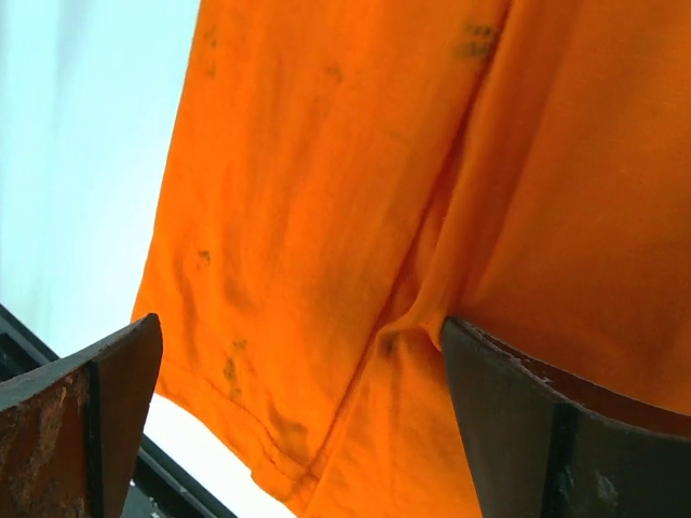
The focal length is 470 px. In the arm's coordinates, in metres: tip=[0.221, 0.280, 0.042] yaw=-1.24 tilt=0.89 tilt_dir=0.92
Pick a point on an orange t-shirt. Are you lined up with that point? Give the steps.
Orange t-shirt: pixel (483, 161)
Spot straight below the gripper: (334, 312)
Gap right in the picture ≈ 0.049 m
Gap up in the picture ≈ 0.052 m
Picture right, in the arm's axes = (cos(yaw), sin(yaw)) = (cos(-1.24), sin(-1.24)) = (0.325, -0.946)
Picture up, in the arm's axes = (-sin(yaw), cos(yaw)) = (0.946, 0.325)
Move = gap right × picture right + gap up × picture up = 0.049 × (0.325, -0.946) + 0.052 × (0.946, 0.325) = (0.065, -0.029) m
Goal = tip + move = (0.221, 0.280) + (0.065, -0.029) = (0.286, 0.251) m
Distance to move = √(0.065² + (-0.029)²) = 0.071 m
Lined up (within 0.02 m)? 0.071 ≥ 0.02, so no
